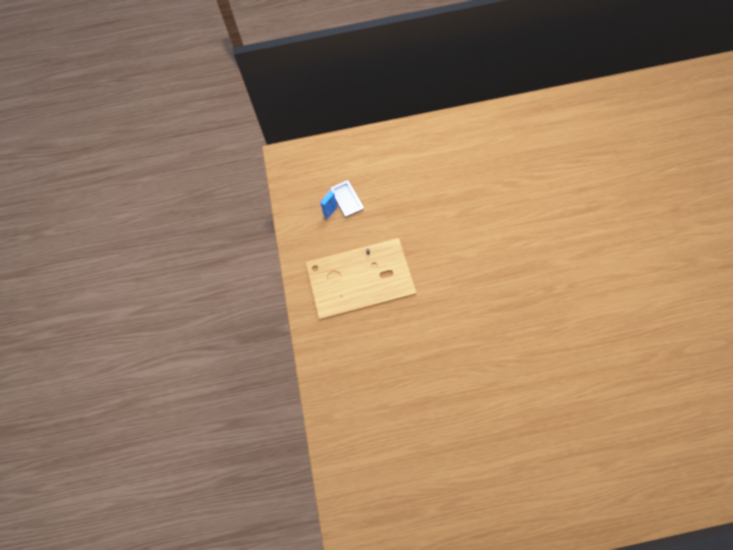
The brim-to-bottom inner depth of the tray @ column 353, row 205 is 9mm.
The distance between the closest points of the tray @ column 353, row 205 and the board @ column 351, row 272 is 80mm.
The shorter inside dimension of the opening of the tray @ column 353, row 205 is 33mm.
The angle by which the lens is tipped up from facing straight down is 24°.
